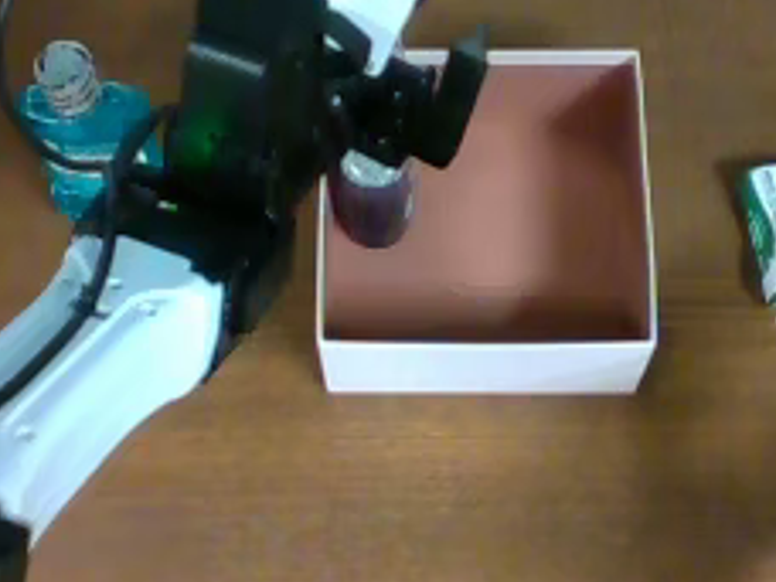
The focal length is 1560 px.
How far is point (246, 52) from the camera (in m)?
0.632
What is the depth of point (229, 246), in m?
0.641
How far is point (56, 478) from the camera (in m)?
0.524
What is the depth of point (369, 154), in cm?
80.0
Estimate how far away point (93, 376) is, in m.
0.546
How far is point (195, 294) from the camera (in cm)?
60.8
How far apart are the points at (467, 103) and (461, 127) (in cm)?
1.4
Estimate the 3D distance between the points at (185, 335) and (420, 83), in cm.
21.1
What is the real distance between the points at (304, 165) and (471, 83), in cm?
11.0
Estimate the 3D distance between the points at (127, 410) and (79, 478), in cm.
3.6
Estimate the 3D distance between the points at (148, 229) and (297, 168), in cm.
9.7
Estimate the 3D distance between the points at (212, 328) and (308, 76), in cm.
12.0
